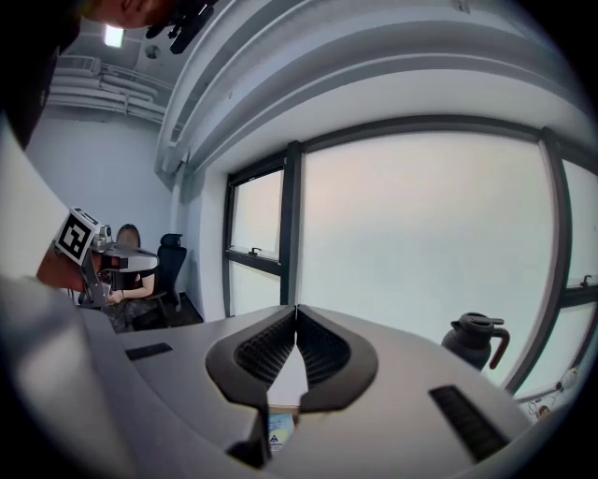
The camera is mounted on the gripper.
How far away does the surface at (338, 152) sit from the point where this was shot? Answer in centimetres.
77.0 centimeters.
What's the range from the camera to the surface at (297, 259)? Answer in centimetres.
93.8 centimeters.
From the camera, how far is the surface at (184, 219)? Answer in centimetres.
161.4 centimeters.
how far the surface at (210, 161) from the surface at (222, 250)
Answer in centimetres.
94.7 centimeters.
